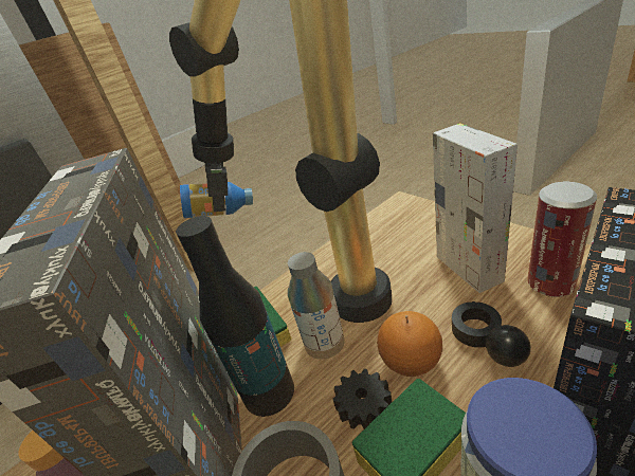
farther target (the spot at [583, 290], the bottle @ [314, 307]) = the bottle @ [314, 307]
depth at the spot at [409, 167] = 84.6 inches
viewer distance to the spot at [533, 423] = 9.3 inches
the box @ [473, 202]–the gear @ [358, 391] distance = 9.7 inches
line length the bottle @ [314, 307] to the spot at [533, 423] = 9.2 inches
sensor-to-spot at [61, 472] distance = 10.6 inches
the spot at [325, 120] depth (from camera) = 14.6 inches
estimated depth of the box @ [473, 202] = 17.7 inches
